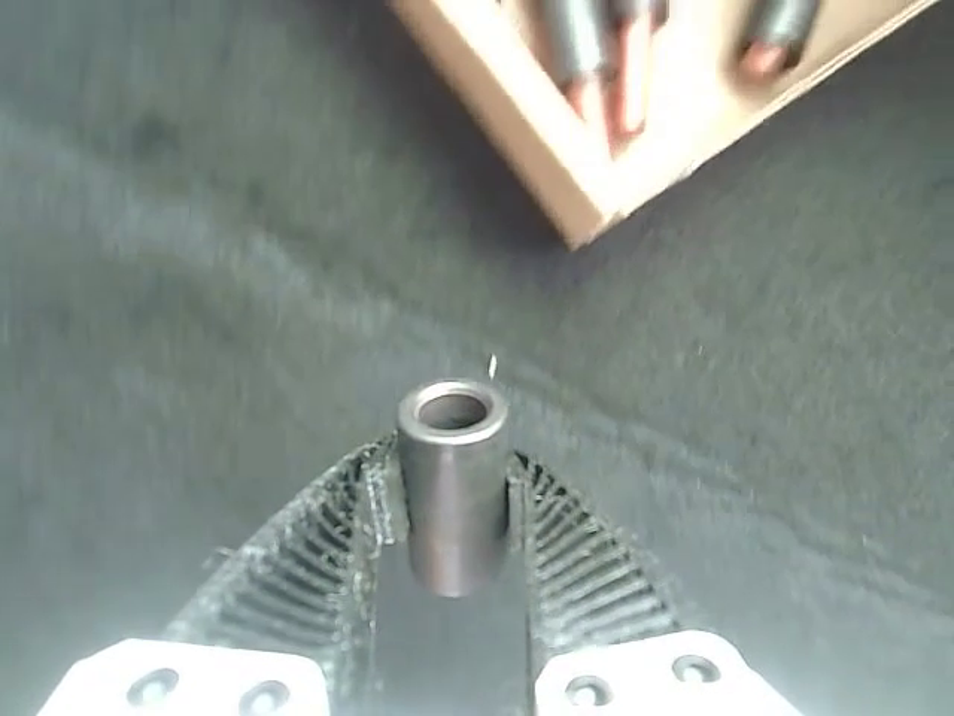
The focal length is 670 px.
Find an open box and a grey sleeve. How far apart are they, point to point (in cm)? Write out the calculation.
Open box: at (509, 120), depth ≈ 16.7 cm
Grey sleeve: at (449, 478), depth ≈ 11.5 cm
Difference in the image plane ≈ 8.1 cm
Depth difference = 16.7 - 11.5 = 5.2 cm
Straight-line distance = √(difference in the image plane² + depth difference²) = √(8.1² + 5.2²) = 9.6 cm
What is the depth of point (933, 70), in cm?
20.5
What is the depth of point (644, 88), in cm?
18.4
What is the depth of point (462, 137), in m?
0.190
